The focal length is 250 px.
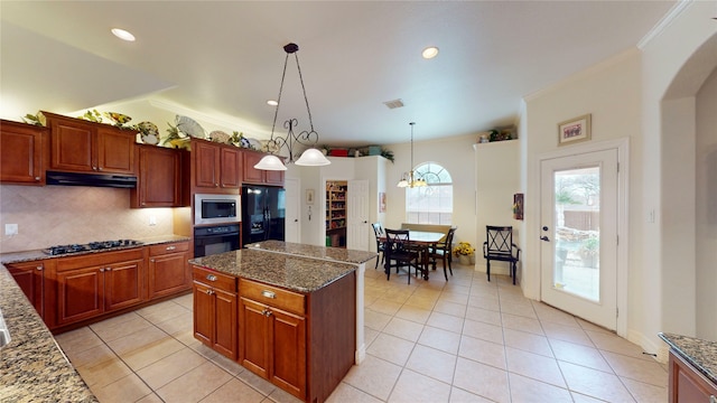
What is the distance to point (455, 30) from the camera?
7.08ft

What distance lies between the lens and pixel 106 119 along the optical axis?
10.3 feet

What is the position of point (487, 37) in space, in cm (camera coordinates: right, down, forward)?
(116, -147, 225)

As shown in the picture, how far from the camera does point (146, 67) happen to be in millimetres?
2730

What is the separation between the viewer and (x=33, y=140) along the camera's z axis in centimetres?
249

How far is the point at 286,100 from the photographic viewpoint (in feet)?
11.9

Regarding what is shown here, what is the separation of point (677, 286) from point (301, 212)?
5.71 metres

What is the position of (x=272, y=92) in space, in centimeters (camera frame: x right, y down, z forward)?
(-114, -145, 335)

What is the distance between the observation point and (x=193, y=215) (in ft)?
11.5

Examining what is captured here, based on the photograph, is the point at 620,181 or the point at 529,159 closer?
the point at 620,181

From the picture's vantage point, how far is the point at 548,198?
3285 mm

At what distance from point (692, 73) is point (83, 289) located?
586cm

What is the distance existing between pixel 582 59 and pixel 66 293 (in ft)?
19.0

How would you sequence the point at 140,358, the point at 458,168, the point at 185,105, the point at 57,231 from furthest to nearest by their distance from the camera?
1. the point at 458,168
2. the point at 185,105
3. the point at 57,231
4. the point at 140,358

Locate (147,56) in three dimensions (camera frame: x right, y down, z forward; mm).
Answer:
(-2104, -1446, 2512)

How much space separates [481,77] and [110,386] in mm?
4537

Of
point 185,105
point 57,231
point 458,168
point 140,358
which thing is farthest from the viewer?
point 458,168

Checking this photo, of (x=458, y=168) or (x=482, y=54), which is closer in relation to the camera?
(x=482, y=54)

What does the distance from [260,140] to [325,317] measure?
4.29 meters

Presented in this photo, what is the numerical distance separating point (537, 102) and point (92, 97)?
519cm

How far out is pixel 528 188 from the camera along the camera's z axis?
11.7 feet

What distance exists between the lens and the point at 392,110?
4.03m

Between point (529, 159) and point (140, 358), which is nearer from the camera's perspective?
point (140, 358)
